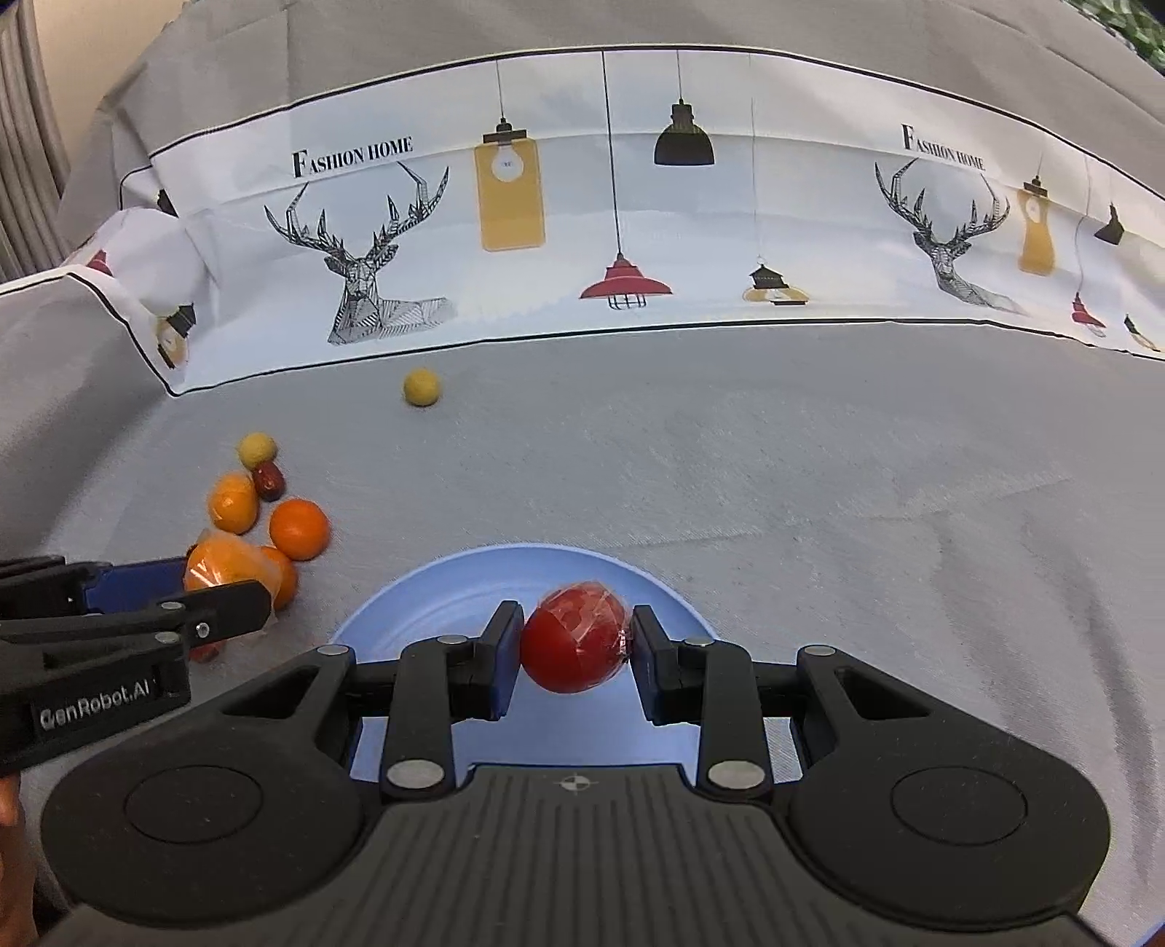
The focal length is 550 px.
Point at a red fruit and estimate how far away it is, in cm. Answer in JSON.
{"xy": [576, 636], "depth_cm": 12.9}
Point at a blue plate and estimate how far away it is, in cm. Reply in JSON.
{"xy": [451, 596], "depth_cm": 26.4}
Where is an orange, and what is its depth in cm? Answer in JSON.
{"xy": [301, 530], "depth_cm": 28.6}
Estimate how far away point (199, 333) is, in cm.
46.4
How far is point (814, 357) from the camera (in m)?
0.391
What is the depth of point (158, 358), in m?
0.405
